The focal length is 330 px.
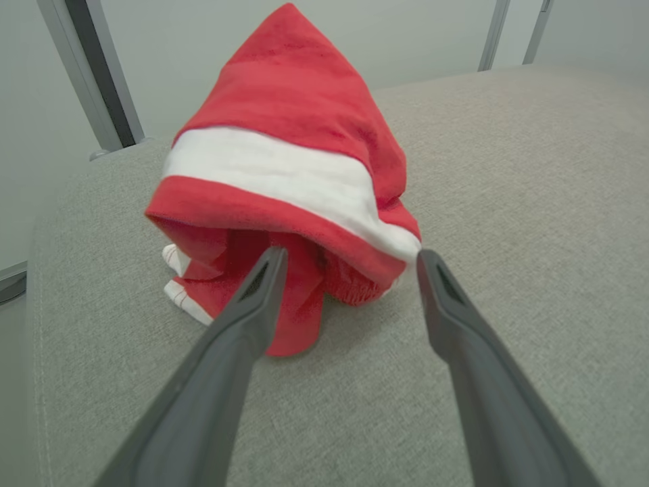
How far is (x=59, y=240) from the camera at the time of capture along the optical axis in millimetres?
272

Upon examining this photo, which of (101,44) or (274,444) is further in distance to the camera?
(101,44)

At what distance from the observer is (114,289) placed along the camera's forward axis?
0.219 meters

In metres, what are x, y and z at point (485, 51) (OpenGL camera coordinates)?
(0.521, 0.629, -1.011)

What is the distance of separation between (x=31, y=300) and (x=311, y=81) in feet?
0.833

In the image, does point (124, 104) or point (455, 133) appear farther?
point (124, 104)

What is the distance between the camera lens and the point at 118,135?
2.001 ft

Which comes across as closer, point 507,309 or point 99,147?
point 507,309

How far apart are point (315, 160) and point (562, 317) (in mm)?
179

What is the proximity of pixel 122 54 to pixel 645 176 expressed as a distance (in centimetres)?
73.2

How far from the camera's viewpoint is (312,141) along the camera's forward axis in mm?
124

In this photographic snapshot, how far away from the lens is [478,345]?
0.219ft

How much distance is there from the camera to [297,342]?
0.542ft

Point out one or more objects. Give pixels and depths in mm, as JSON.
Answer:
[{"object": "red-and-white garment", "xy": [275, 163], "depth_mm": 114}]

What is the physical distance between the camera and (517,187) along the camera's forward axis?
27.5 centimetres

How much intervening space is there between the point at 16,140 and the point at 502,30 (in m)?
1.274

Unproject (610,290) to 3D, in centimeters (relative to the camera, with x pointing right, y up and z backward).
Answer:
(19.1, -3.2, -20.0)

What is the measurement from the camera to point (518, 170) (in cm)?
29.4
